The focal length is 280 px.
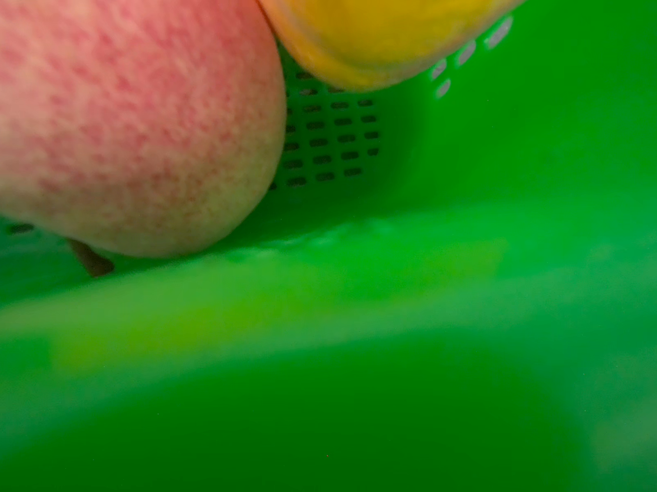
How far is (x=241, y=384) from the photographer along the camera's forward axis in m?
0.037

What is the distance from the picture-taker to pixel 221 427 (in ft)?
0.117

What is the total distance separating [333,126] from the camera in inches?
4.06

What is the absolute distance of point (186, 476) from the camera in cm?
3.5

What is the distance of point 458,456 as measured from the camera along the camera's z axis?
40 mm

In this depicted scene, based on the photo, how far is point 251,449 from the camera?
0.118ft

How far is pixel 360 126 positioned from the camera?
10.4 centimetres

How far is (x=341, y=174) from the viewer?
4.09 inches
